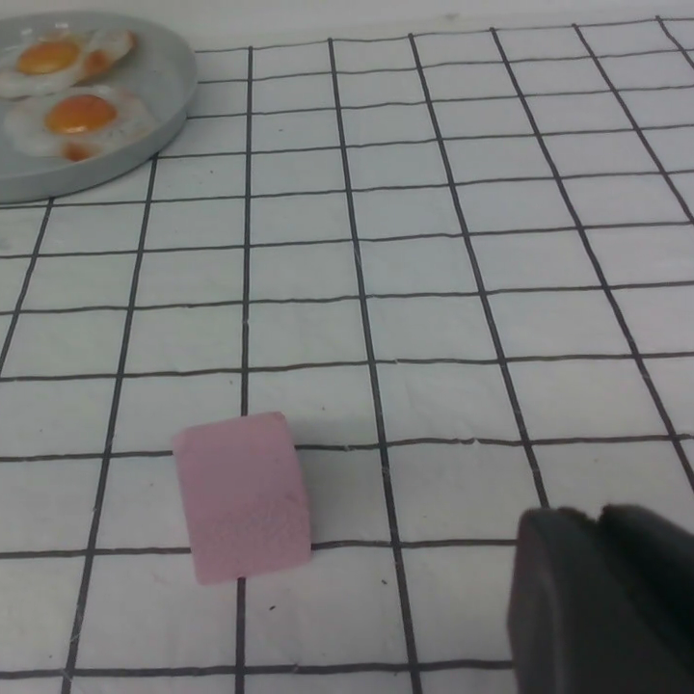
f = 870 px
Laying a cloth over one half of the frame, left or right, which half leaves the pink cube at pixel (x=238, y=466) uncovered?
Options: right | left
right

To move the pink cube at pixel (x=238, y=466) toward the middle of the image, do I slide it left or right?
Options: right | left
right

